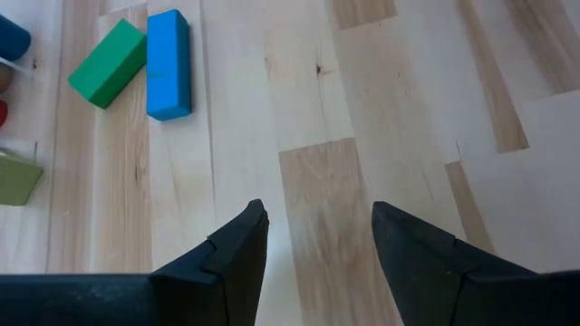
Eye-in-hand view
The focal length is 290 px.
Determine how far the end effector tips are from the blue cylinder. Answer: around 29.2 centimeters
Along the tool's pointing axis, how far past the tip is the blue bar at (168, 28)? Answer: around 12.3 centimeters
How far in front of the tool tip does the green block at (115, 60) sit along the tool axis, ignoring sideways offset? Answer: around 11.8 centimeters
up or down in the picture so the gripper points at the green block at (115, 60) Answer: up
How much should the hand move in the plane normal to the approach direction to point right at the blue bar at (168, 28)? Answer: left 9.6 centimeters and up 7.6 centimeters
Which way, and how far, should the hand shift sideways to be centered on the green block at (115, 60)? Answer: left 13.4 centimeters
